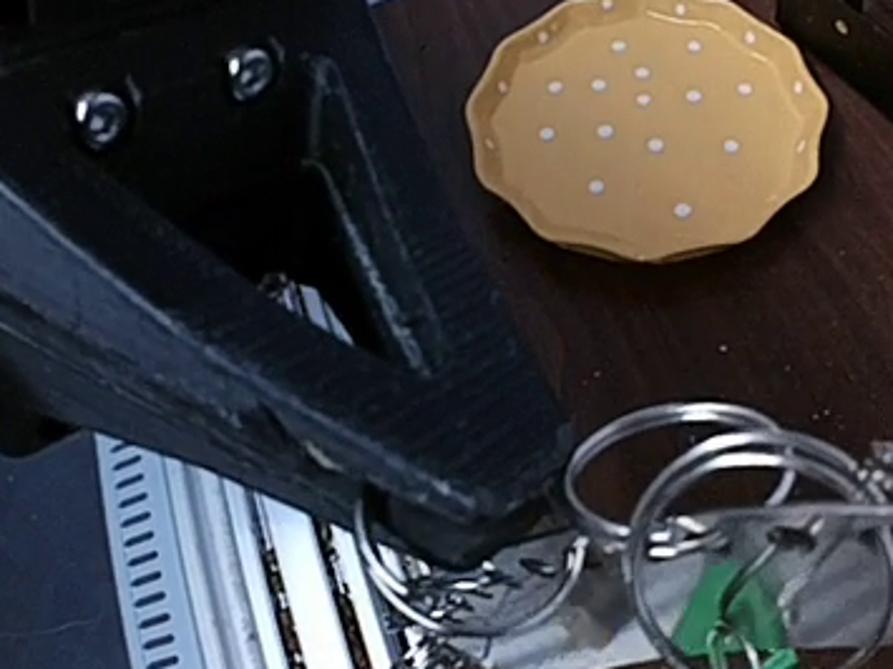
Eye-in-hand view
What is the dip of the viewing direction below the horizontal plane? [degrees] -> 60
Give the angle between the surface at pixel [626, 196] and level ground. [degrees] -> 0
